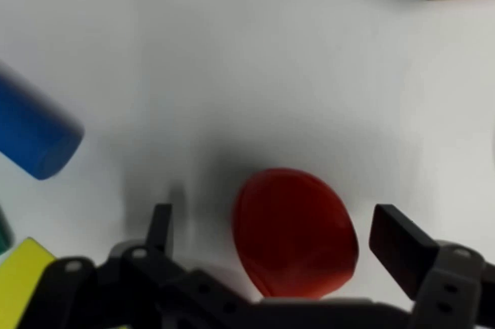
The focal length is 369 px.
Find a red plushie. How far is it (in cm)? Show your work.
Location: (294, 235)
Endpoints: (238, 256), (346, 210)
Apparent size = sqrt((346 - 238)^2 + (256 - 210)^2) = 117 px
True size: about 5.1 cm
Distance = focal length * true size / apparent size = 369 * 5.1 / 117 = 16.1 cm
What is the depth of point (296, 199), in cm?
15.9
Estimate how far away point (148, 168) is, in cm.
19.4
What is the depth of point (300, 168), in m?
0.188
